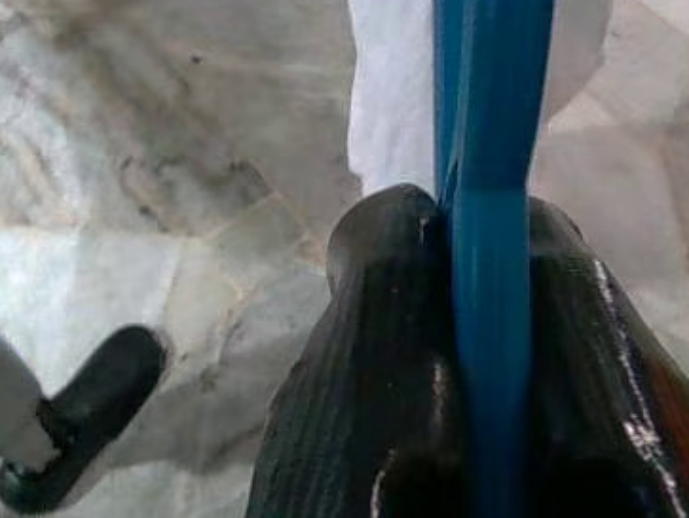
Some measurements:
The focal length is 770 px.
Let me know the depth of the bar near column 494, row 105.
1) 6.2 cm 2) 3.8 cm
1)
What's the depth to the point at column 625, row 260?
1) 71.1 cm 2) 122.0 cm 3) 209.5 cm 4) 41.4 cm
1)
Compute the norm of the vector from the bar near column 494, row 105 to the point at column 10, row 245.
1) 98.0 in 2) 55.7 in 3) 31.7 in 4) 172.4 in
3)
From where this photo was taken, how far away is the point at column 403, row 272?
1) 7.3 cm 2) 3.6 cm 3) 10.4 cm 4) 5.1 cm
1)
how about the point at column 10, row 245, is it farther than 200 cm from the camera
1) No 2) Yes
1)
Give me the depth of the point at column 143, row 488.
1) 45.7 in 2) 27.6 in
2)
